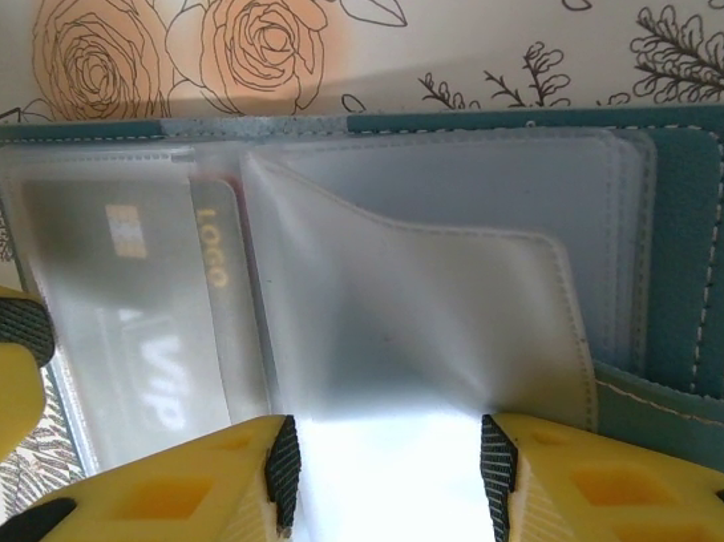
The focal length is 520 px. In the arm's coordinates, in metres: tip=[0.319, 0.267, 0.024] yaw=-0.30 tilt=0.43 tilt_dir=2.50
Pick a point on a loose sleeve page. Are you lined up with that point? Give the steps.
Loose sleeve page: pixel (408, 306)
Spot straight below the gripper: (394, 433)
Error right in the image ≈ 0.003 m
Error up in the image ≈ 0.026 m
Image right, in the arm's axes = (cos(yaw), sin(yaw)) = (cos(-0.30), sin(-0.30)) = (0.955, -0.296)
Image up, in the arm's axes = (-sin(yaw), cos(yaw)) = (0.296, 0.955)
Move = error right * image right + error up * image up = 0.003 * (0.955, -0.296) + 0.026 * (0.296, 0.955) = (0.011, 0.024) m
New position = tip + move = (0.319, 0.267) + (0.011, 0.024) = (0.330, 0.291) m
Distance to move = sqrt(0.011^2 + 0.024^2) = 0.026 m
Lined up (within 0.02 m)? 0.026 >= 0.02, so no
